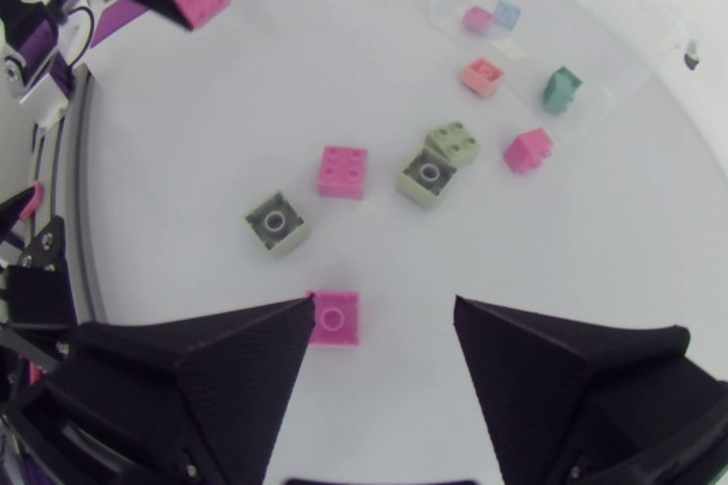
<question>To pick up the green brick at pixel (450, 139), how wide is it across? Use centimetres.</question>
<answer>3.6 cm</answer>
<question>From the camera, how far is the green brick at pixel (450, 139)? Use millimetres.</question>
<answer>228 mm</answer>
